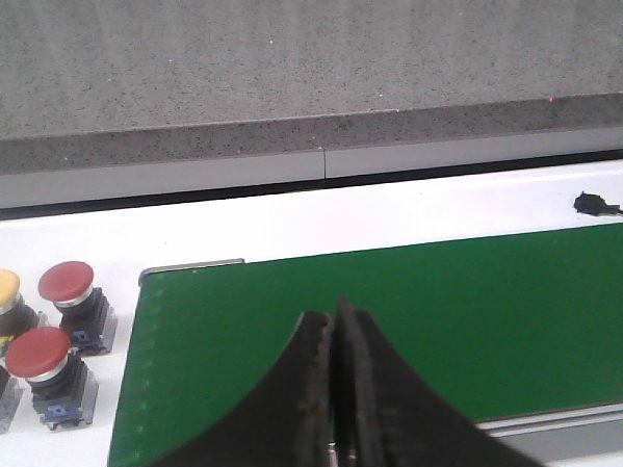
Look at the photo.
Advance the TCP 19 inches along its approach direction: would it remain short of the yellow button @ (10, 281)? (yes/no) no
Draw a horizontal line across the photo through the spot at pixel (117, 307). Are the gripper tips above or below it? below
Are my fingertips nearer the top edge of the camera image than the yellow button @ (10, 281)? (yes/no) no
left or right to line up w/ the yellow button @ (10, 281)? left
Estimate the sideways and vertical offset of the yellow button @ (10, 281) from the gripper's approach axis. left by 9.2 inches / down by 3.9 inches
